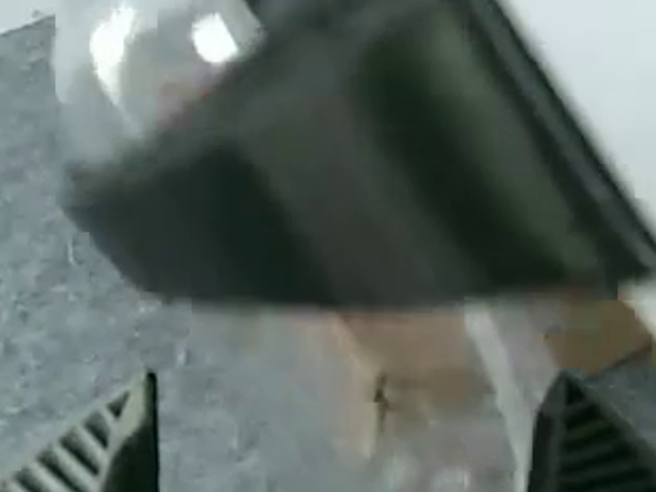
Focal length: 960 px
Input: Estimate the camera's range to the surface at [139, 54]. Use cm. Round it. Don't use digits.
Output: Eleven centimetres
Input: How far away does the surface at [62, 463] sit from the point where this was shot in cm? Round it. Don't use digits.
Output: Ten centimetres
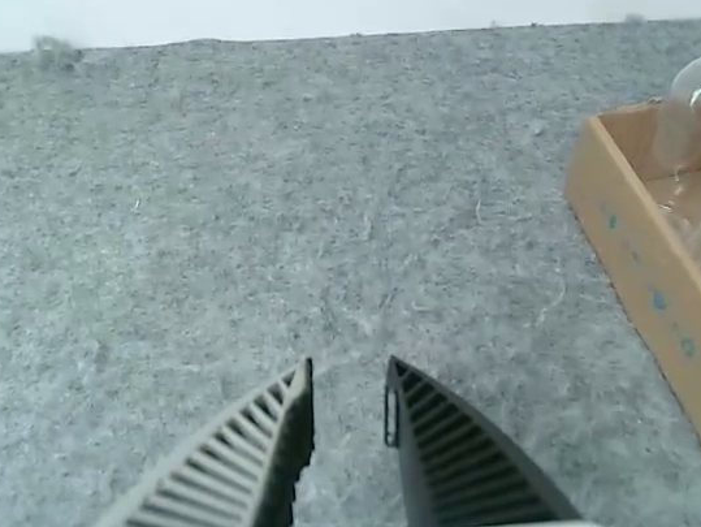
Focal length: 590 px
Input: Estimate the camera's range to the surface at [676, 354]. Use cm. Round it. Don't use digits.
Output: Twenty-two centimetres
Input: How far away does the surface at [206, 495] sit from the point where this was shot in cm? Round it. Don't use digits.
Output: Nine centimetres
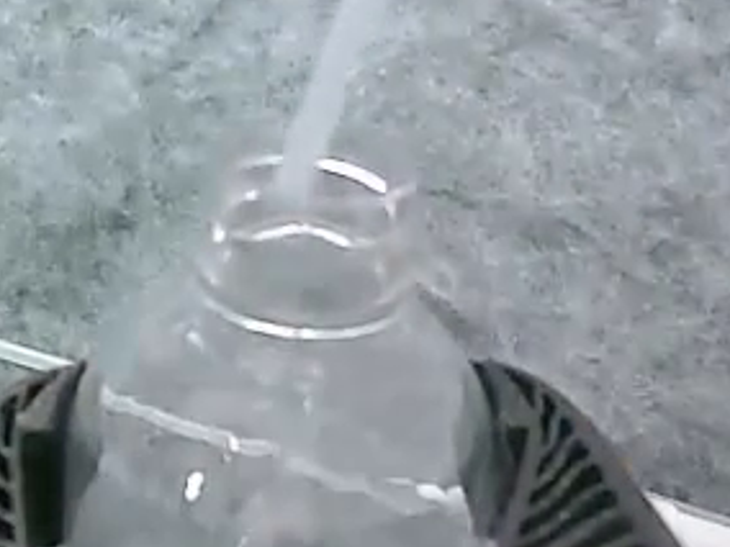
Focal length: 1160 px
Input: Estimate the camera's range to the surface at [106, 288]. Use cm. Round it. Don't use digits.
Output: Twenty-one centimetres
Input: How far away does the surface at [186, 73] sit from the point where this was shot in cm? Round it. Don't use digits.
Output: Twenty-four centimetres
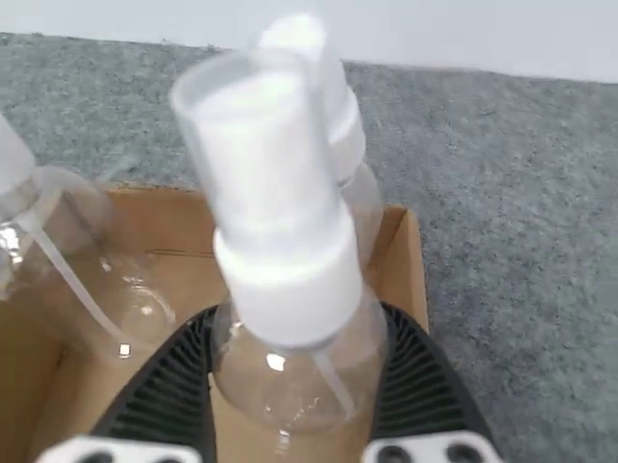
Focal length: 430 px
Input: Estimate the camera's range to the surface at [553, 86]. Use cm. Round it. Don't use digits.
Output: Twenty-nine centimetres
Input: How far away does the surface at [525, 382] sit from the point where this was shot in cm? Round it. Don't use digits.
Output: Twenty centimetres
